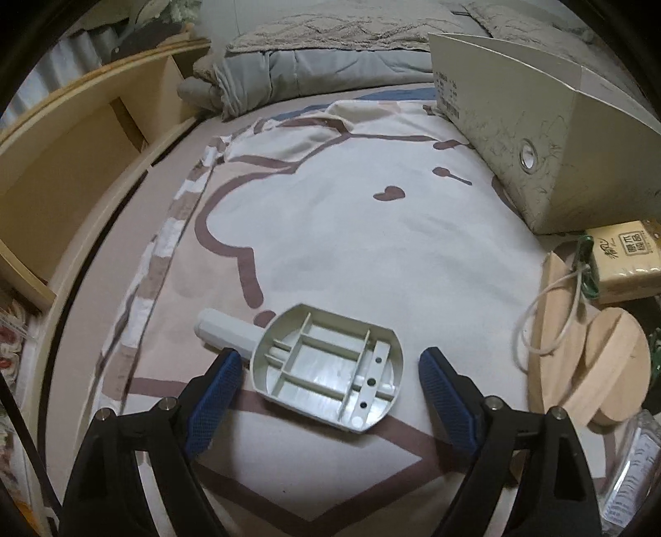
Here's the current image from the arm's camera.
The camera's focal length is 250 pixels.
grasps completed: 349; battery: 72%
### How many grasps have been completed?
349 grasps

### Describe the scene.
A gripper with two dark fingers with blue pads is reaching toward a pale plastic object with a handle, lying on a bed. An open box, wooden pieces and a small yellowish packet sit on the right. Folded bedding is at the back, and a wooden shelf unit stands on the left.

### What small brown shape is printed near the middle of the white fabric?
A heart

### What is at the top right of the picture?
It is an open, pale cardboard box with a round metal-rimmed hole in its side.

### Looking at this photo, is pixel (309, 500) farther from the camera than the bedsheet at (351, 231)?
no

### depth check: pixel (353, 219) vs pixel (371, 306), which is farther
pixel (353, 219)

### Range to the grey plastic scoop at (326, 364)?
0.111 m

